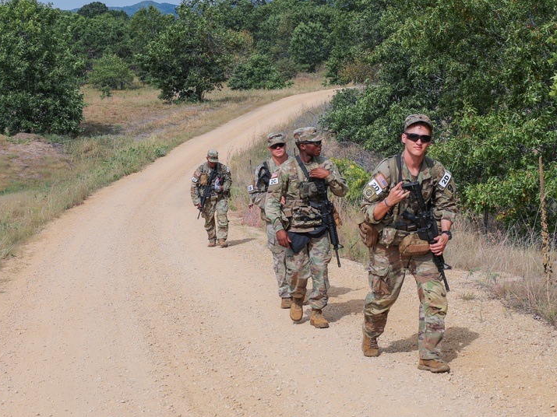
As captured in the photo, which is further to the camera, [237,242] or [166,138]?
[166,138]

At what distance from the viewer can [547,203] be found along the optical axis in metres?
10.5

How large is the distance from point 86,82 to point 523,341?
183 feet

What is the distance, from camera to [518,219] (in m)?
11.1

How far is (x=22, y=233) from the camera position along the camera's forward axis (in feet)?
43.2

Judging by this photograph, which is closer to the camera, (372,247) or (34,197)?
(372,247)

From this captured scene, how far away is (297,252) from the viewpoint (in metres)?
6.80

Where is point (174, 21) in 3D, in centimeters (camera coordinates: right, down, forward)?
(-720, -1293, 4366)

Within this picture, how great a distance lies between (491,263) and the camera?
8494 millimetres

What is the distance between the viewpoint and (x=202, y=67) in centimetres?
4197

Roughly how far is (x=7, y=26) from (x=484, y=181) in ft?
89.7

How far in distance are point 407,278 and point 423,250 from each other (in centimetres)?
340

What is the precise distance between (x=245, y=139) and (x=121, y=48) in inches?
1701

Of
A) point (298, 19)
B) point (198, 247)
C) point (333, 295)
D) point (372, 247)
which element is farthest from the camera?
point (298, 19)

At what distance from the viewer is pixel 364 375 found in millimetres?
5341

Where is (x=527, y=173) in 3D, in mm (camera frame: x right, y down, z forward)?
(3800, -542, 9526)

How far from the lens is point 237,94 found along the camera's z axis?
45.3 metres

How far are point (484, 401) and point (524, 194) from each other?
18.6 feet

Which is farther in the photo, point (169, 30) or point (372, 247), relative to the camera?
point (169, 30)

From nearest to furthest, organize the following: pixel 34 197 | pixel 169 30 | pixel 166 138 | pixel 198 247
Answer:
1. pixel 198 247
2. pixel 34 197
3. pixel 166 138
4. pixel 169 30

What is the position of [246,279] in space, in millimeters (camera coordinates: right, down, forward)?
(-460, 1030, 9060)

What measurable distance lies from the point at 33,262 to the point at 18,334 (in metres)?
4.02

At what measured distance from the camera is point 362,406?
15.7ft
